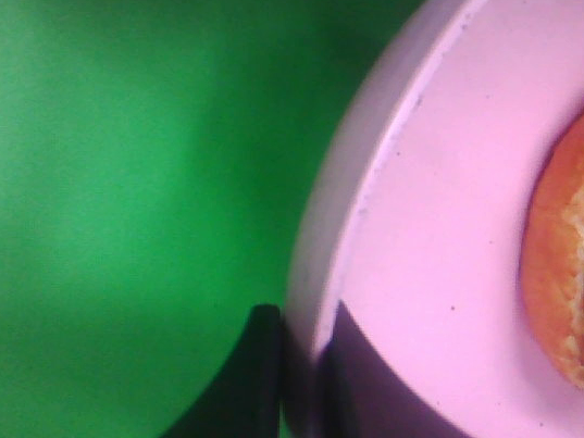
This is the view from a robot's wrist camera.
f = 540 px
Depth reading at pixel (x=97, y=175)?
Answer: 190 mm.
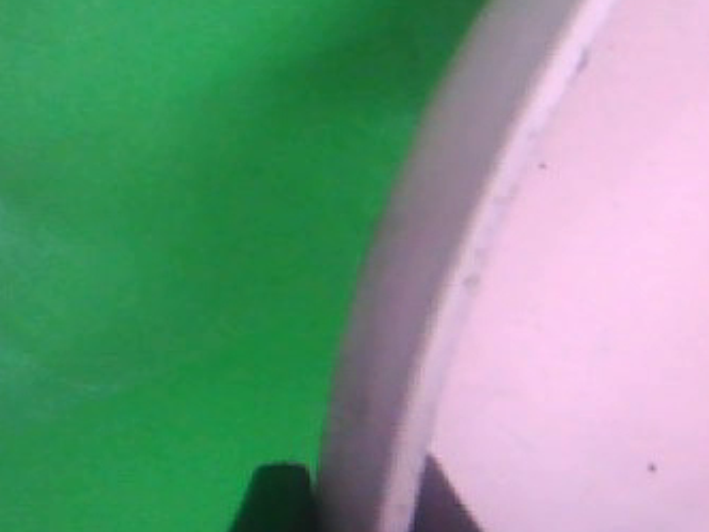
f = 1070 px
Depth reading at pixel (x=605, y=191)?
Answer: 130 mm.
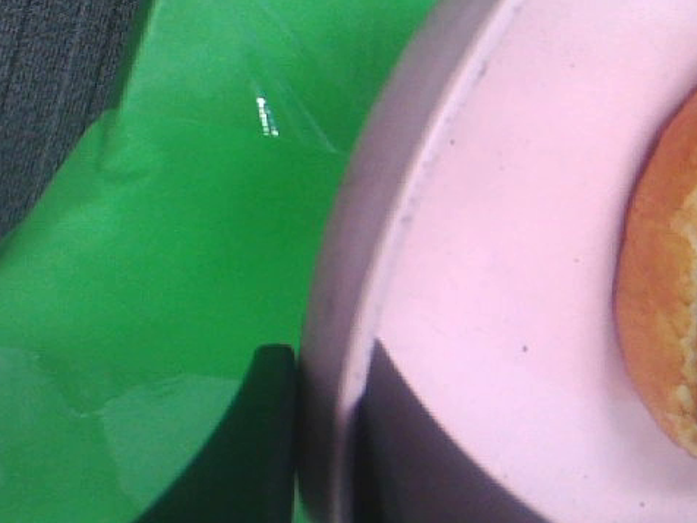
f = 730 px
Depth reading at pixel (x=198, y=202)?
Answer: 215 mm.
